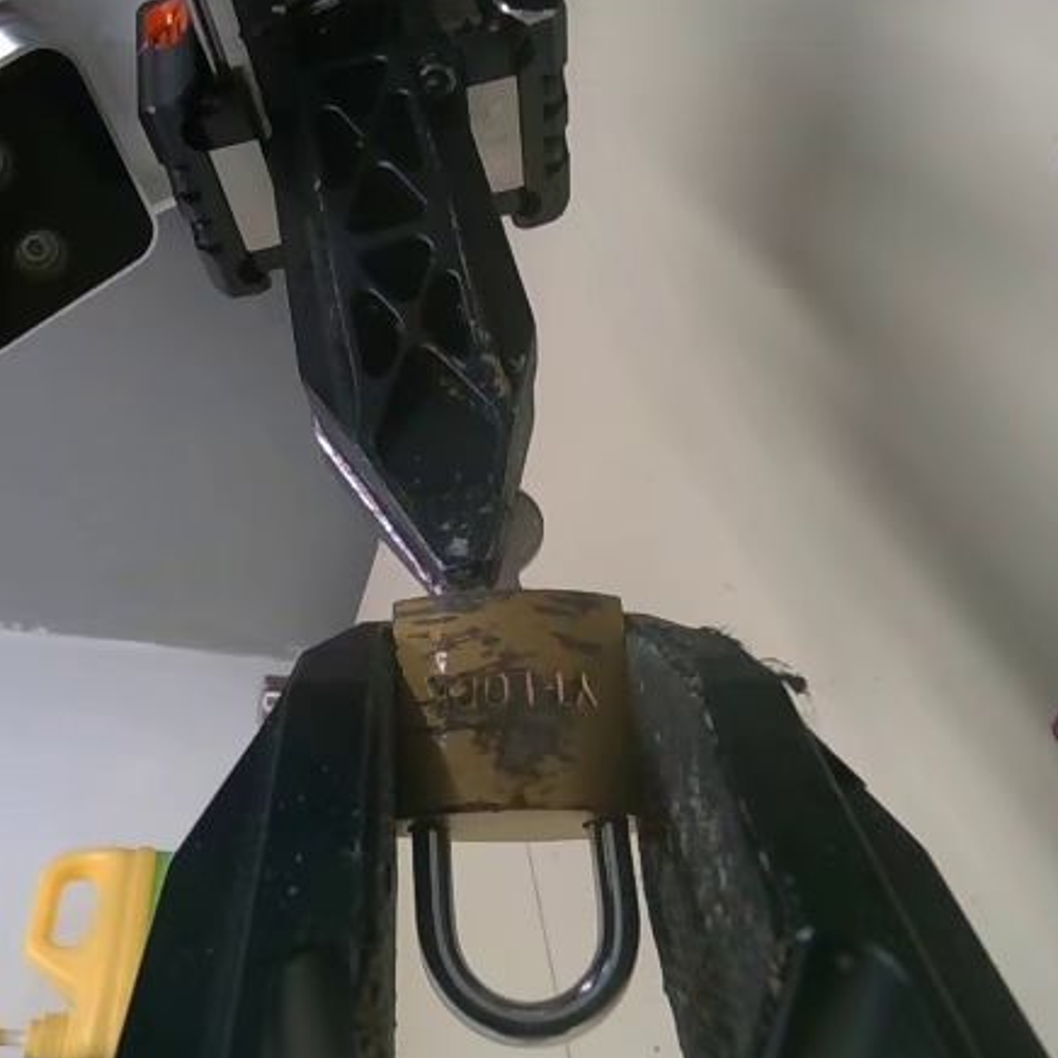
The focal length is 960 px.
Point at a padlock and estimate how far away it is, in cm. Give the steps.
Pixel: (515, 700)
Opposite edges: (513, 590), (521, 1041)
Span in the image = √((521 − 513)² + (1041 − 590)²) = 451 px
True span ≈ 4.1 cm
Depth = focal length × true span ÷ span in the image = 960 × 4.1 ÷ 451 = 8.7 cm
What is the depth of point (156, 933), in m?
0.062
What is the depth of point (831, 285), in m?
0.238
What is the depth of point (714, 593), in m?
0.271
